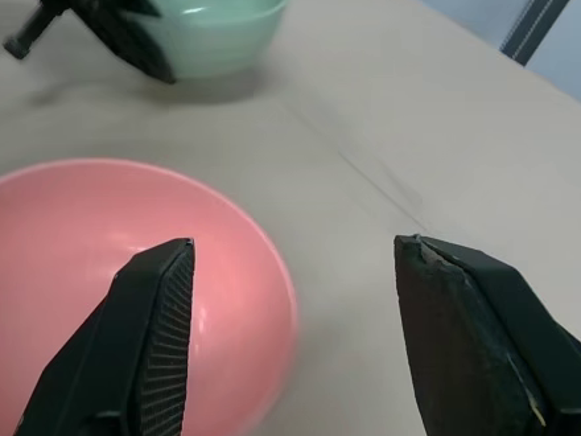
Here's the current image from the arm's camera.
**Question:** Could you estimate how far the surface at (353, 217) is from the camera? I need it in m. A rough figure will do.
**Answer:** About 0.33 m.

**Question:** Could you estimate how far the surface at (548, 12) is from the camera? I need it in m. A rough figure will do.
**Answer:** About 0.86 m.

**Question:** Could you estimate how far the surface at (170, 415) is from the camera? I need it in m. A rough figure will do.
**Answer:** About 0.07 m.

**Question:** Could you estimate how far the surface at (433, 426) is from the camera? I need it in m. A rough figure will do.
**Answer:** About 0.08 m.

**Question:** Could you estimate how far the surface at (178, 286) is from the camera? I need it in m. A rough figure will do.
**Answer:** About 0.09 m.

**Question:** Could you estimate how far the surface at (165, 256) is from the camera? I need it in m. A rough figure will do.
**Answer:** About 0.09 m.

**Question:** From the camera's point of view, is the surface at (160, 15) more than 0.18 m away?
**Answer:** Yes.

